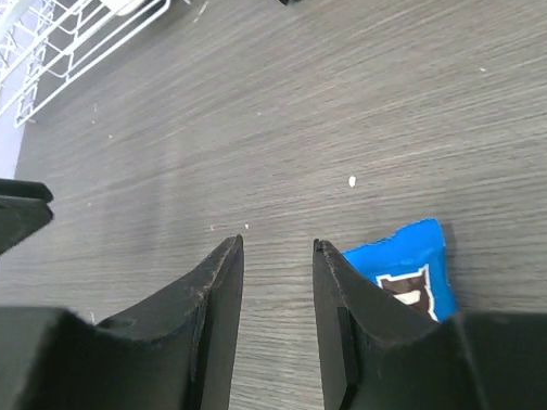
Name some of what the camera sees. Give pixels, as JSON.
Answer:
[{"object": "white wire dish rack", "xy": [43, 51]}]

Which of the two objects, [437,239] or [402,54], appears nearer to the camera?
[437,239]

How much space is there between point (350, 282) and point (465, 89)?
0.140 metres

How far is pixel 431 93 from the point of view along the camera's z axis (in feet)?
0.682

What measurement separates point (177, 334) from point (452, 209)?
0.512 feet

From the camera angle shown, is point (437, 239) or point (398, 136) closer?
point (437, 239)

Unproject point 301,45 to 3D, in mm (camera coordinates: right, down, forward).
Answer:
(18, -105, 278)

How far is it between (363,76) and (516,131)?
0.298 feet

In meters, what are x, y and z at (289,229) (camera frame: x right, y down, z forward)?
(0.009, 0.014, 0.251)

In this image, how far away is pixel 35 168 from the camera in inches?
22.67

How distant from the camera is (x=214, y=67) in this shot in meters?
0.340

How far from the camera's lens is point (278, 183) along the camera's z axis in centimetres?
26.5

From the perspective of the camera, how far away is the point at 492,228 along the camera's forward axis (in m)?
0.176

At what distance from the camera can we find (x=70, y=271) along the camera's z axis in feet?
1.430

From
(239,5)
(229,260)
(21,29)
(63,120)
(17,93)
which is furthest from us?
(21,29)

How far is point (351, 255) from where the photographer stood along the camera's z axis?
208 mm

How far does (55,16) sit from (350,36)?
56.8cm

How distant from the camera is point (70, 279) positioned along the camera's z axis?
0.432 metres
